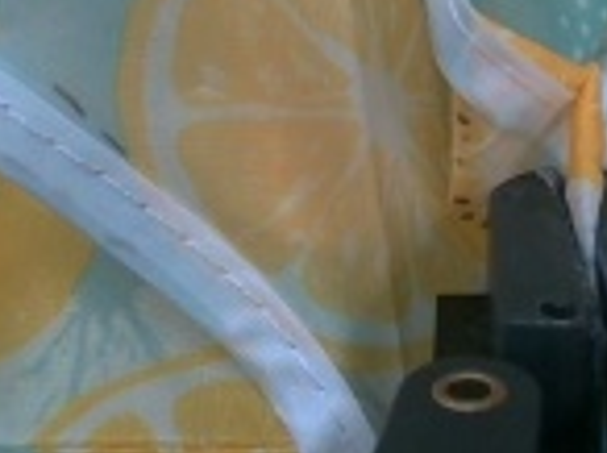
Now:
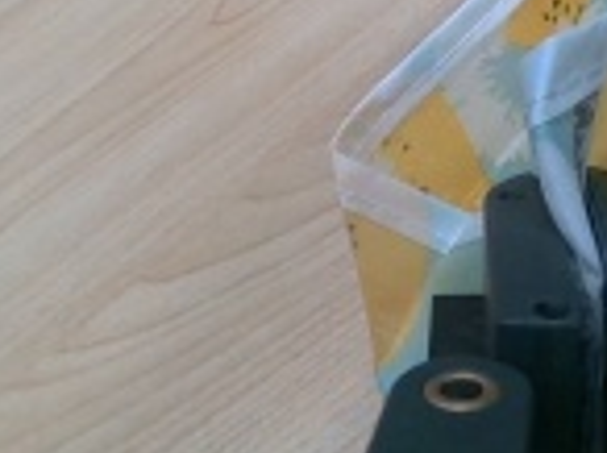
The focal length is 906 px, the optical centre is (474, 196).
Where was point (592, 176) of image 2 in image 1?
moved
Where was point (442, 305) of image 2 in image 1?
on the gripper
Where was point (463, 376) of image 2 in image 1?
on the gripper
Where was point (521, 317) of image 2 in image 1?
on the gripper
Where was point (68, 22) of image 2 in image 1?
out of view
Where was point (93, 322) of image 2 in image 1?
out of view
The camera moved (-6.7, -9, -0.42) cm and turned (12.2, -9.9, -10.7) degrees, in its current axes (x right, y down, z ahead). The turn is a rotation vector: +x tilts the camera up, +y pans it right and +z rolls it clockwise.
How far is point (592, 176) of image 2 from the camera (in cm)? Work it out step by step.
Match in image 1: it moved, so can't triangulate
Depth by eye ~ 11.1 cm
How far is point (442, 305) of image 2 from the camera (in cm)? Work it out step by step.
Match in image 1: it moves with the camera, so can't triangulate
Depth by eye ~ 9.4 cm
